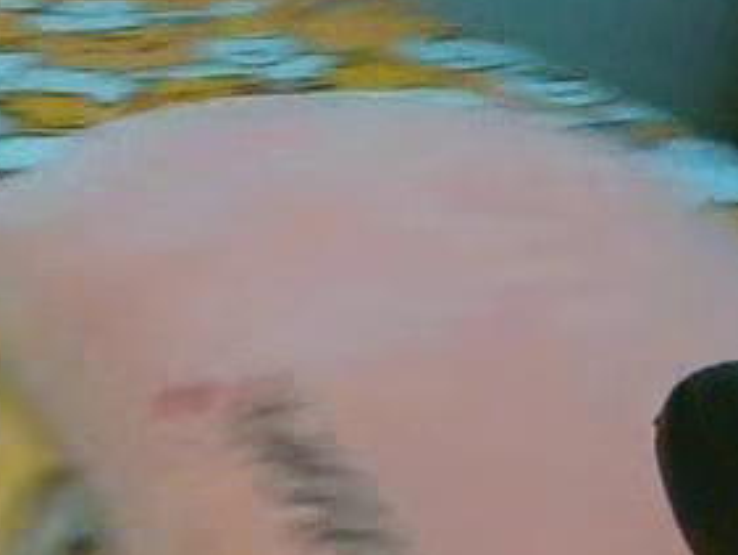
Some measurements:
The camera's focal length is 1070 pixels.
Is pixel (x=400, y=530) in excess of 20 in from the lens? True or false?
False.

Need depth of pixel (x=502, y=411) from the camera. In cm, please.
21.9

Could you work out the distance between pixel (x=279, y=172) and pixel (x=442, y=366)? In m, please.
0.118

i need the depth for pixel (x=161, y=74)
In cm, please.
97.1

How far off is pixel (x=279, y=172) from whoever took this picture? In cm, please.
32.8

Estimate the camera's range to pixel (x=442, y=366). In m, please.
0.231

